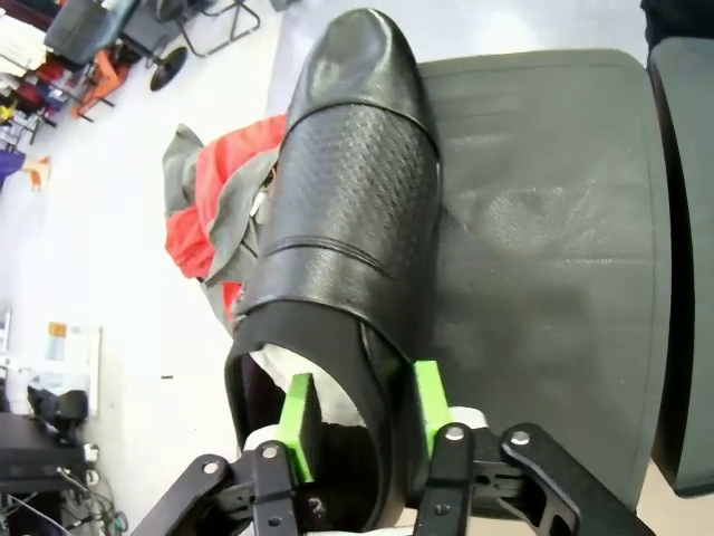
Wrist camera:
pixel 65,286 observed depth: 88.9in
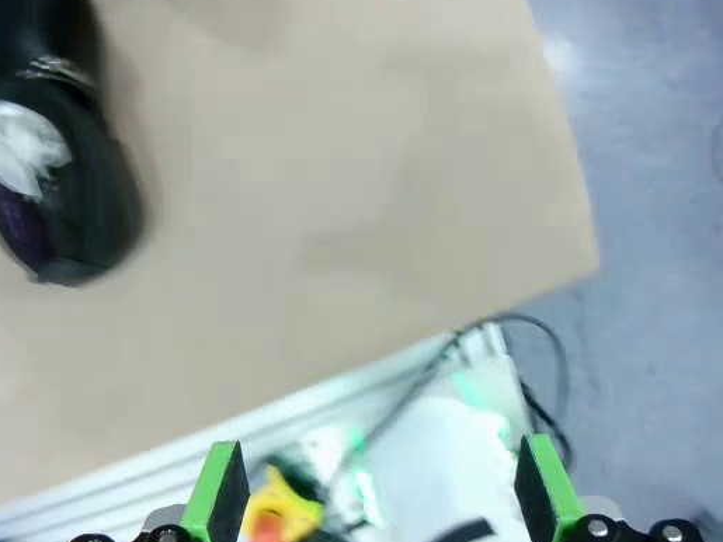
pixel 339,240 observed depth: 13.5in
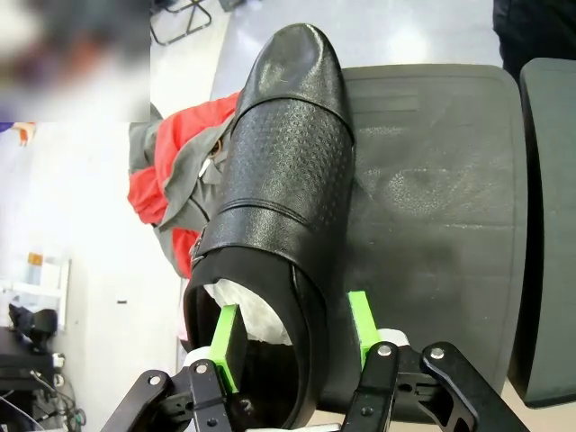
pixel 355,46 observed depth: 58.0in
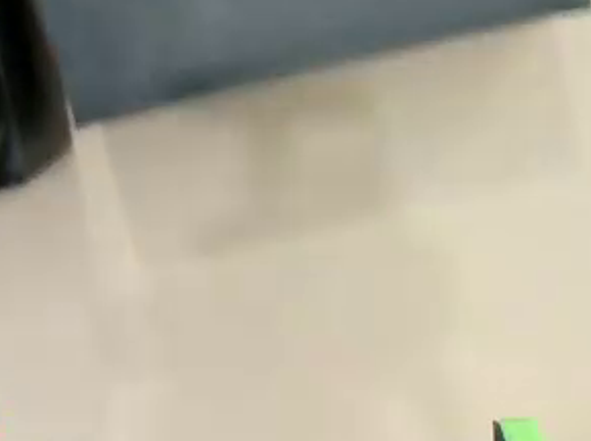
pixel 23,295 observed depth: 13.7in
